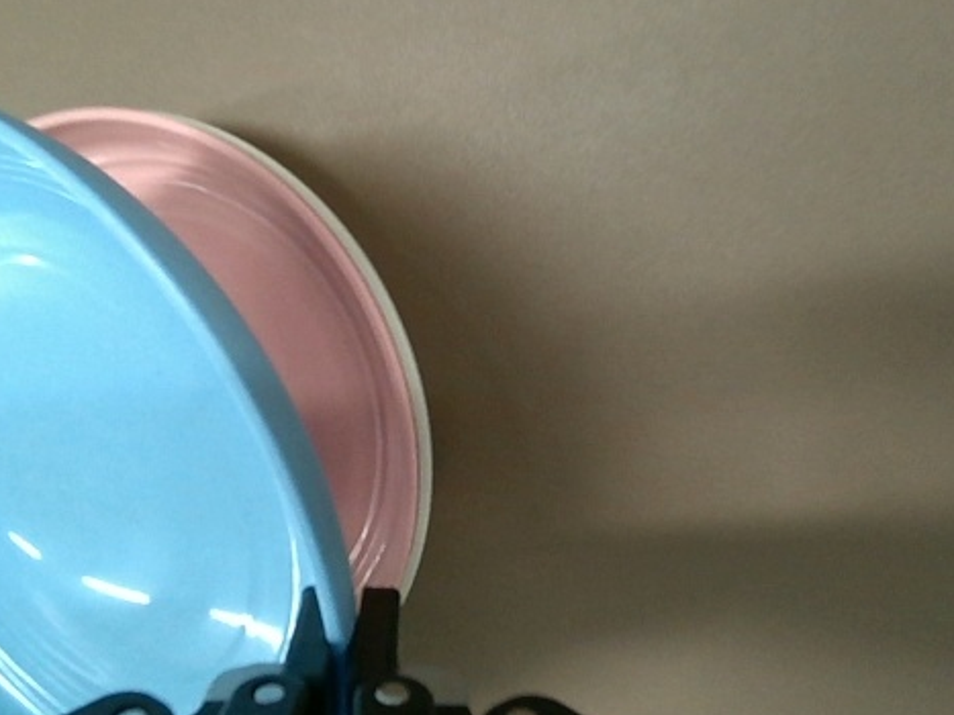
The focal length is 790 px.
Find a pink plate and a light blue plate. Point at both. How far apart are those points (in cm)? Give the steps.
Pink plate: at (331, 348), depth ≈ 22.6 cm
Light blue plate: at (17, 432), depth ≈ 20.9 cm
Offset in the image plane ≈ 8.5 cm
Depth offset = 22.6 − 20.9 = 1.7 cm
Straight-line distance = √(offset in the image plane² + depth offset²) = √(8.5² + 1.7²) = 8.7 cm
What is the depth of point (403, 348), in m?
0.214
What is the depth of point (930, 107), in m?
0.178
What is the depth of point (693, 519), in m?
0.218
